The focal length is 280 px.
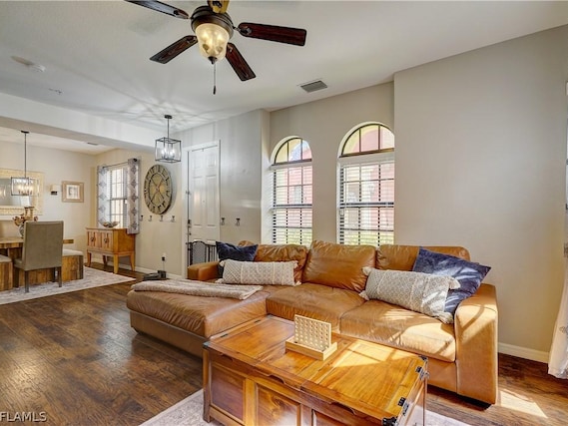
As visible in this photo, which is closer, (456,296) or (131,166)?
(456,296)

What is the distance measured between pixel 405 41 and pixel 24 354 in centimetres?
452

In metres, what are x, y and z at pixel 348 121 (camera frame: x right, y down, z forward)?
(0.86, -1.21, 3.70)

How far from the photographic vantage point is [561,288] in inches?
91.0

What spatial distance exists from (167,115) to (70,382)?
379 cm

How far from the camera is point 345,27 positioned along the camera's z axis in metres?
2.43

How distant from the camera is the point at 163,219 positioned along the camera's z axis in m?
5.94

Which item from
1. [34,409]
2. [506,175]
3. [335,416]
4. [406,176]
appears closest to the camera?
[335,416]

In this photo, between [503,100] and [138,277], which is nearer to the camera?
[503,100]

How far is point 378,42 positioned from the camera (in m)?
2.62

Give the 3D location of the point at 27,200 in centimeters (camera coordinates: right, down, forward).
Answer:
(-589, -30, 678)

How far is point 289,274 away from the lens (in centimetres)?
312

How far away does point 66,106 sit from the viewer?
168 inches

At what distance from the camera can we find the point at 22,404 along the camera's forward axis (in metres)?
1.95

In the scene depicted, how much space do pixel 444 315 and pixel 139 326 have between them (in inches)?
112

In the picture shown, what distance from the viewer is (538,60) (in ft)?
7.98

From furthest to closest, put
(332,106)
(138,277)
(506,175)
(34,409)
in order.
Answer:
(138,277) > (332,106) > (506,175) > (34,409)

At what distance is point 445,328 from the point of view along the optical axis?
191cm

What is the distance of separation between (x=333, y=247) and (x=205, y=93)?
264 cm

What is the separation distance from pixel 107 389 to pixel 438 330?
2.39m

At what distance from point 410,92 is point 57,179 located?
324 inches

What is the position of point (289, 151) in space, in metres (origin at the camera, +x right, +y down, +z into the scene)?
(0.10, -0.96, 4.39)

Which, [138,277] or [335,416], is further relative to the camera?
[138,277]
